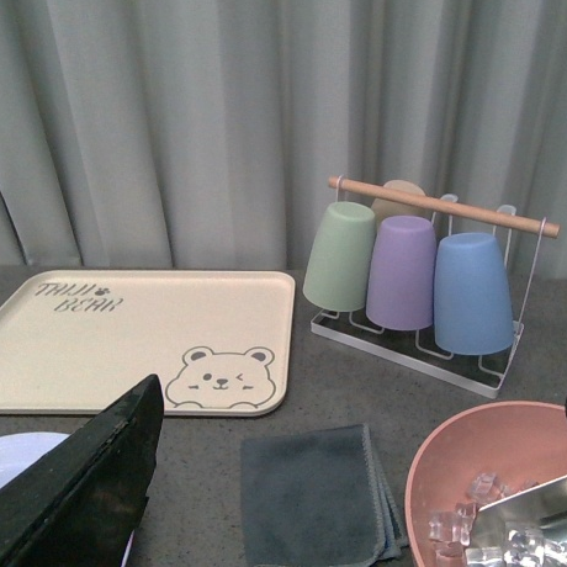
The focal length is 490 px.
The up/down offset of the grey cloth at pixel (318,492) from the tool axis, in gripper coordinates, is 28.9 cm down.
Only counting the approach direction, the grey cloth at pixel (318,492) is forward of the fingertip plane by 18.7 cm.
